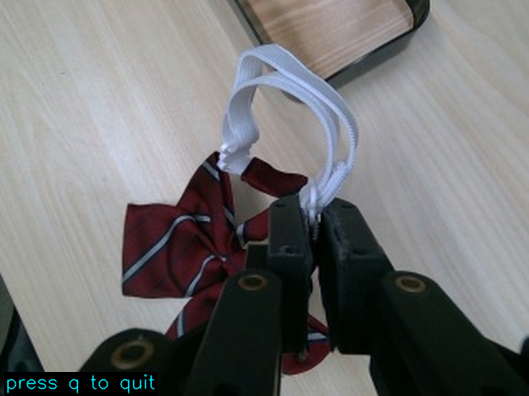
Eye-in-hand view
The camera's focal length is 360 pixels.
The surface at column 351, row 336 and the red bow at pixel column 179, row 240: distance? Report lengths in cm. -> 15.2
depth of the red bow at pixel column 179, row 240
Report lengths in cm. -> 21.2
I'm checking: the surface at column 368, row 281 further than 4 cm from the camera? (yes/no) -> Yes.
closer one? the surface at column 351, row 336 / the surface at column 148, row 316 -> surface at column 351, row 336
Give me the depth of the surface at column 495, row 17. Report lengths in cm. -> 22.8
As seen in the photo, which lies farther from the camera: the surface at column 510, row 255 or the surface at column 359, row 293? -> surface at column 510, row 255
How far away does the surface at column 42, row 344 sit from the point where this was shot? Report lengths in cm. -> 24.2
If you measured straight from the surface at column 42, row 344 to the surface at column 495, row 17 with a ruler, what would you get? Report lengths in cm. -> 36.9
